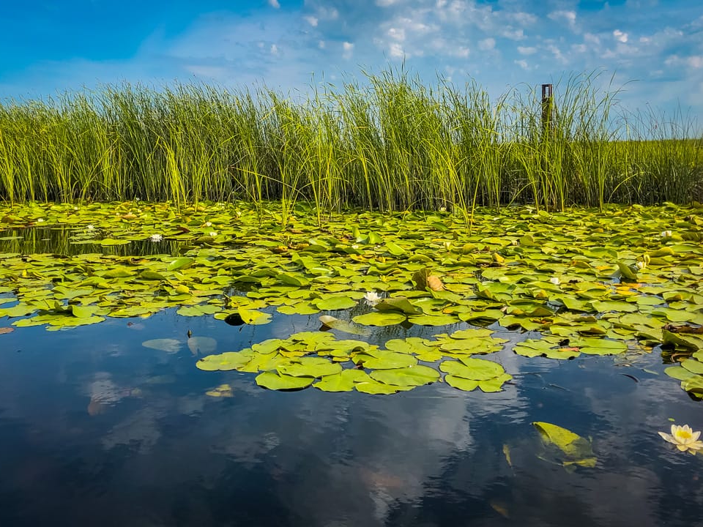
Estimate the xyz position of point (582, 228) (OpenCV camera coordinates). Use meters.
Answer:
(1.74, -0.26, 4.14)

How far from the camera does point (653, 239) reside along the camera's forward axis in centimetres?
360

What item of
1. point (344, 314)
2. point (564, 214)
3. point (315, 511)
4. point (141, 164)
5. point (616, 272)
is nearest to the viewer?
point (315, 511)

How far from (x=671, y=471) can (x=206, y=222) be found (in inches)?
160

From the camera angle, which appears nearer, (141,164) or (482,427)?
(482,427)

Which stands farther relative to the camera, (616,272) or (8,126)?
(8,126)

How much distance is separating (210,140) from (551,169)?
390 centimetres

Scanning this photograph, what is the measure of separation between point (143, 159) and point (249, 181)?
142cm

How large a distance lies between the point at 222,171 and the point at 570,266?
4596 mm

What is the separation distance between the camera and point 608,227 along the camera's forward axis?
425 centimetres

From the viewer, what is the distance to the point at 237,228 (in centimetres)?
437

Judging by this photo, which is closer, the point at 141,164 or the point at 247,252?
the point at 247,252

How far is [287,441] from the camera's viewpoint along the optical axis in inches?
45.2

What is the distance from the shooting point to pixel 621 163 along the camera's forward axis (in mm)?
6059

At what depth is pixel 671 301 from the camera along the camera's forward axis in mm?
2150

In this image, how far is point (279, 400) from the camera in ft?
4.38

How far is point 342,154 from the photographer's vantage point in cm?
539

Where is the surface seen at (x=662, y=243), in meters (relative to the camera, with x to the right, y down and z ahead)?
(1.95, -0.13, 3.46)

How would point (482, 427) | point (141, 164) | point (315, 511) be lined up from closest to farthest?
point (315, 511)
point (482, 427)
point (141, 164)

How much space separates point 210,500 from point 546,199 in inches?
197

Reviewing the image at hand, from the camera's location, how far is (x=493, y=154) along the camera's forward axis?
528 centimetres

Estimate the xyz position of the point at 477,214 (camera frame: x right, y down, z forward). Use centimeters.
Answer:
(118, -46, 513)

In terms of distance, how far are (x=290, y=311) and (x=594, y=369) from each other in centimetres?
106
